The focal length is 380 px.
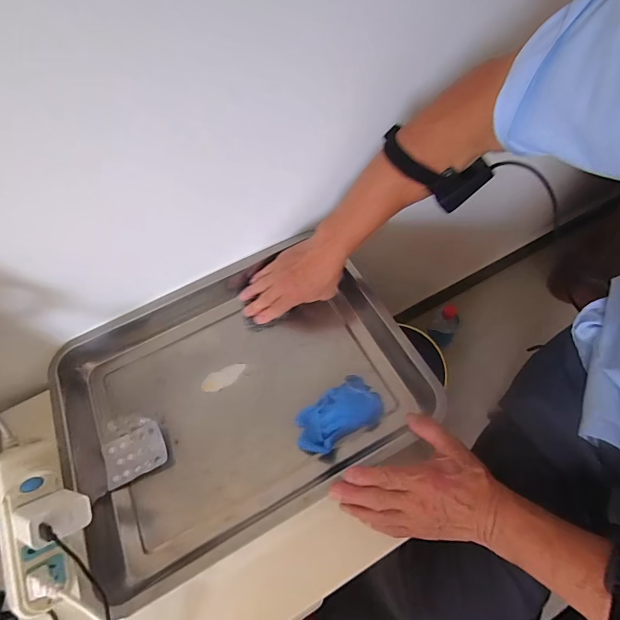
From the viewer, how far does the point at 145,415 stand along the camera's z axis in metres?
0.527

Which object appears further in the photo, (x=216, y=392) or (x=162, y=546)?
(x=216, y=392)

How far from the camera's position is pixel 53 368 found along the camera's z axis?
531 millimetres

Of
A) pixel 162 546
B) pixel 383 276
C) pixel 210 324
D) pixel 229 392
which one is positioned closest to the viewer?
pixel 162 546

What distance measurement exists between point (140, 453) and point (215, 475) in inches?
4.15

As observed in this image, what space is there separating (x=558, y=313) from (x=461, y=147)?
887 millimetres

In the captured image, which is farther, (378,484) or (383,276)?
(383,276)

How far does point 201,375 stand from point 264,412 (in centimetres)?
11.0

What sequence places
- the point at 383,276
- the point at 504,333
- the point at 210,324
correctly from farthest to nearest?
the point at 504,333, the point at 383,276, the point at 210,324

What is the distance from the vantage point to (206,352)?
1.880ft

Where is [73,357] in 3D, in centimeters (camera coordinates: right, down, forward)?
(-34.4, 6.9, 56.2)

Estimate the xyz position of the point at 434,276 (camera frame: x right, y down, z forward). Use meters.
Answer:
(0.330, -0.089, 0.987)

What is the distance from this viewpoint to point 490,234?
3.249ft

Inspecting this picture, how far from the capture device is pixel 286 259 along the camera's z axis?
550 mm

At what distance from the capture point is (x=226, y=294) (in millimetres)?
615

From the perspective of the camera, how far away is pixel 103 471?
1.642 ft

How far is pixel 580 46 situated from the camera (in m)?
0.240

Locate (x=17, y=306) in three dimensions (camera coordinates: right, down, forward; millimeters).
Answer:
(-357, -4, 472)

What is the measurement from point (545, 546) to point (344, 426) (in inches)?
8.88

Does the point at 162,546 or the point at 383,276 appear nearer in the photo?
the point at 162,546

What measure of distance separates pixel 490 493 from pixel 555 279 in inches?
33.67

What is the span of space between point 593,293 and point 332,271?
851mm

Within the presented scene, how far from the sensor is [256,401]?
0.532m
